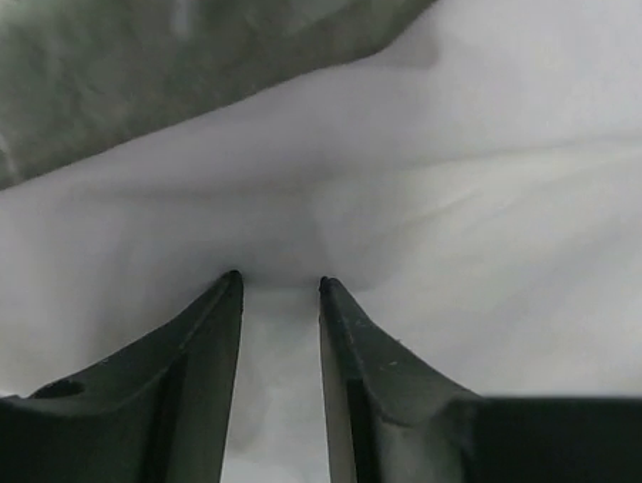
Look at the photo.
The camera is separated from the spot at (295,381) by 176 millimetres.
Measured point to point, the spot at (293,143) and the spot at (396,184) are 31 millimetres apart.
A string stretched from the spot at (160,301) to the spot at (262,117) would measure 57 millimetres.
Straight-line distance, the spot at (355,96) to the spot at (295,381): 91 millimetres.
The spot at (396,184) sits 148 millimetres from the camera.
